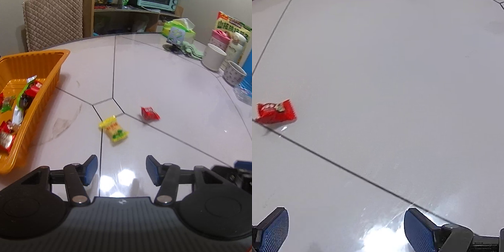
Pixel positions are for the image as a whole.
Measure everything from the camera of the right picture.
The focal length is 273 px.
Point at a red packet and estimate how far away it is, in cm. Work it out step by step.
Position in the image: (276, 112)
Endpoints: (257, 114), (294, 110)
Apparent span = sqrt((294 - 257)^2 + (114 - 110)^2) = 37 px
Real span: about 4.0 cm
Depth = focal length * real span / apparent span = 273 * 4.0 / 37 = 29.5 cm
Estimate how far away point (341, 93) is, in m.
0.291
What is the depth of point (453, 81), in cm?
26.4
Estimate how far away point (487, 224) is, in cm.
18.1
